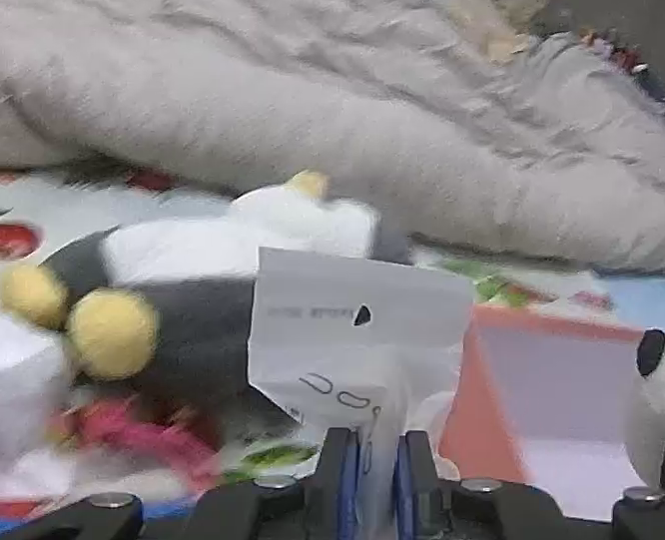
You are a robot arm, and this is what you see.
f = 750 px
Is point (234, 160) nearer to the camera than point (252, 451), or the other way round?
Point (252, 451)
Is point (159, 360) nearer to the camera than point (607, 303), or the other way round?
Point (159, 360)
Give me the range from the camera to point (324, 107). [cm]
About 77 centimeters
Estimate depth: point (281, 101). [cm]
About 76 centimeters
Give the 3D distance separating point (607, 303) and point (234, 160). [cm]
About 44 centimeters
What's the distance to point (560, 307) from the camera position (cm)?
About 76 centimeters
